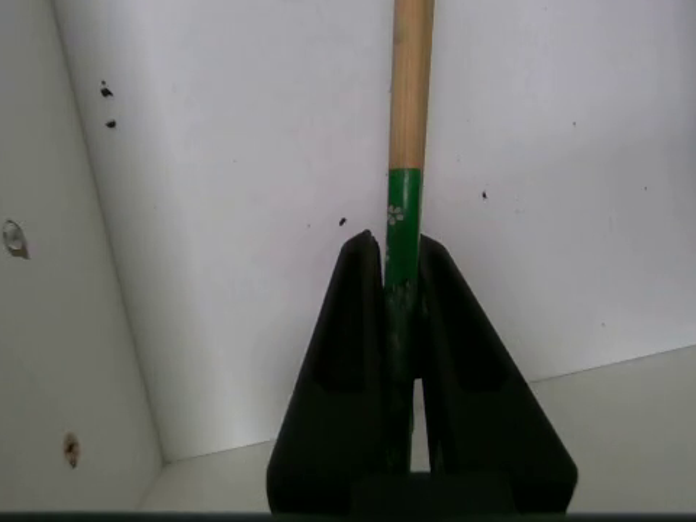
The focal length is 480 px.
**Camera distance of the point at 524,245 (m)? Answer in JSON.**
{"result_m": 0.204}

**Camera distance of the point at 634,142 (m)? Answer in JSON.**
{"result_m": 0.202}

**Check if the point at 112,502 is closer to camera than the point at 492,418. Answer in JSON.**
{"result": false}

